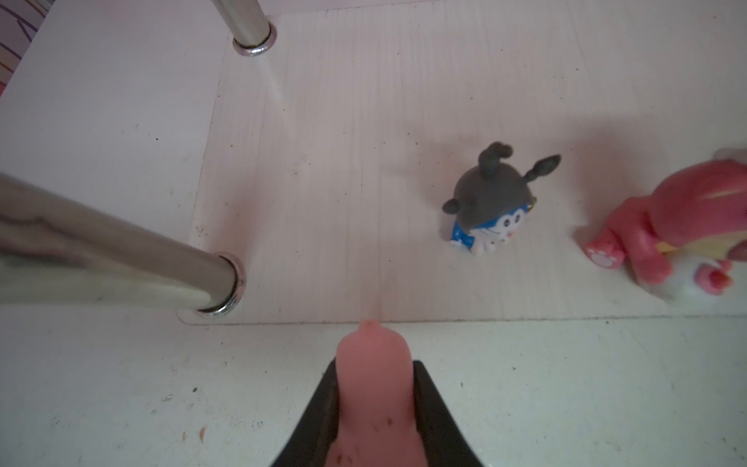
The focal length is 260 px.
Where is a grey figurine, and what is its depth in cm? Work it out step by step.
Location: (491, 203)
Opposite edges: (464, 174), (528, 212)
Size in the image = sqrt((528 - 464)^2 + (212 - 174)^2) = 74 px
Physical size: about 2.7 cm
Distance = focal length * physical size / size in the image = 260 * 2.7 / 74 = 9.5 cm
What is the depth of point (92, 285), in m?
0.074
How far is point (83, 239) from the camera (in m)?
0.069
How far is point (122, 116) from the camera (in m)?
0.257
